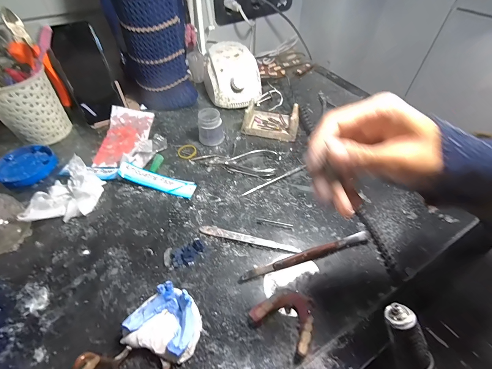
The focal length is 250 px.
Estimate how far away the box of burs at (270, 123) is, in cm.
45.8
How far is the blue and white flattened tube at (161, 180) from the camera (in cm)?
37.3
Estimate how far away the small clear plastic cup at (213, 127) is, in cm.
43.7
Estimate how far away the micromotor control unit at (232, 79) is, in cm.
51.7
